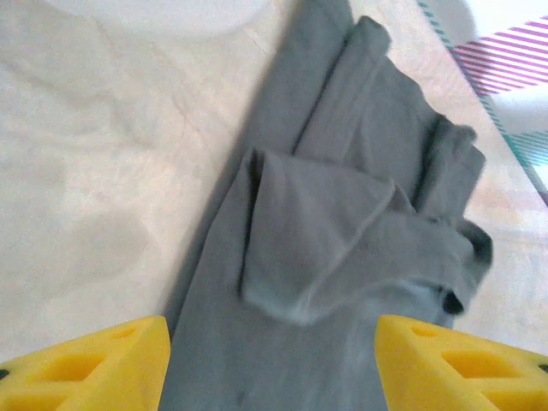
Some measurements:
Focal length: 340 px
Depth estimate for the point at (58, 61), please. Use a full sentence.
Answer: The distance from the camera to the point at (58, 61) is 0.149 m.
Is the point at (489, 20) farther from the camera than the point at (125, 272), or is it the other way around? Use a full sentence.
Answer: Depth comparison of the point at (489, 20) and the point at (125, 272): the farther is the point at (489, 20).
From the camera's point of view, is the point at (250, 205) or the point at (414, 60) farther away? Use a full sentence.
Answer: Ranking the point at (414, 60) and the point at (250, 205) by depth, the farther comes out as the point at (414, 60).
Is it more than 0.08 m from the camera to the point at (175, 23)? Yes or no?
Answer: yes
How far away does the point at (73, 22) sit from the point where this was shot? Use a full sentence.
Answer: As far as I can tell, the point at (73, 22) is 0.151 m from the camera.
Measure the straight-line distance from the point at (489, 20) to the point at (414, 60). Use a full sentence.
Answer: The direct distance between the point at (489, 20) and the point at (414, 60) works out to 0.087 m.
